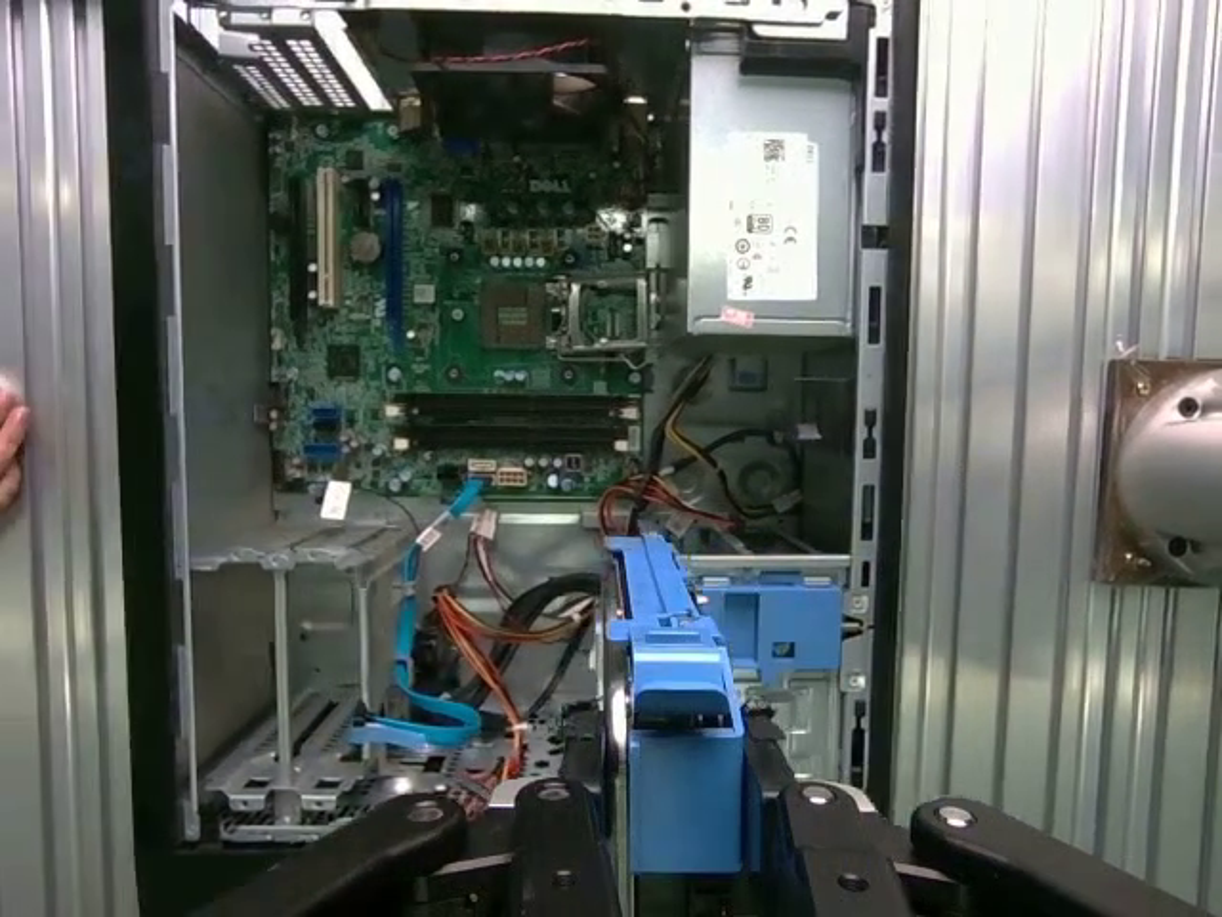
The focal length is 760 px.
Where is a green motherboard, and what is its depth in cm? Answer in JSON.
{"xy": [461, 319], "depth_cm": 48.8}
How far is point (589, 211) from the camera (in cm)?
48.3
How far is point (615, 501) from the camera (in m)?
0.49
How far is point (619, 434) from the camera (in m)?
0.49
